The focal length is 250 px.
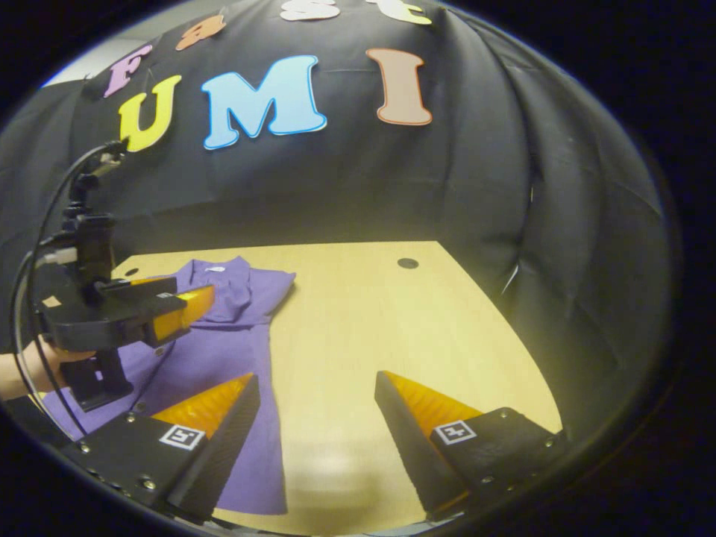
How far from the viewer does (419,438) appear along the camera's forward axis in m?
0.073

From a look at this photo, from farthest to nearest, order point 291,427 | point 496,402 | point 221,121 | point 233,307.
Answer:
point 221,121, point 233,307, point 496,402, point 291,427

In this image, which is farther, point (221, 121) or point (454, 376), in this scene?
point (221, 121)

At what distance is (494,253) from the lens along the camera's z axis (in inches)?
24.74

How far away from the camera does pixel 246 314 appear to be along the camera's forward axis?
34.8 centimetres

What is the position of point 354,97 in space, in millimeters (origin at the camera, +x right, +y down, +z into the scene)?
(18, -475, 449)

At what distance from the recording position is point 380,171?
22.71 inches

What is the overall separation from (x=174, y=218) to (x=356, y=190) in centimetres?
57.2

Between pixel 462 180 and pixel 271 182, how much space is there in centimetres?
51.2

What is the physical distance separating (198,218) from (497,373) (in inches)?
32.35

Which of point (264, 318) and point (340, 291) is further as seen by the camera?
point (340, 291)

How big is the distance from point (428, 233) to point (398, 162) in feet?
0.832

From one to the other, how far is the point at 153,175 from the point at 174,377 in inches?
27.58

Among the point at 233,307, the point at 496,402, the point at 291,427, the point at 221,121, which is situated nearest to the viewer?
the point at 291,427

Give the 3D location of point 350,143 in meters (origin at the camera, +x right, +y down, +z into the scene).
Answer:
(-0.004, -0.351, 0.523)

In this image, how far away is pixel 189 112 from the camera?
0.422 meters

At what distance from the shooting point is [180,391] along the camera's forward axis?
0.209 metres

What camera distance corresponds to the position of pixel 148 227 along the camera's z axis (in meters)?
0.578

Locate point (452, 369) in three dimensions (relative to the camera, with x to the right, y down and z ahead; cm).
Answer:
(13.5, 15.1, 28.3)

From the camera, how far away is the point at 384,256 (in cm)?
59.5

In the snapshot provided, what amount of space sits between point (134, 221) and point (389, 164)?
86.3 cm

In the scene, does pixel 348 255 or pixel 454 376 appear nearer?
pixel 454 376

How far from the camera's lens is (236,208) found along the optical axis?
0.588 metres
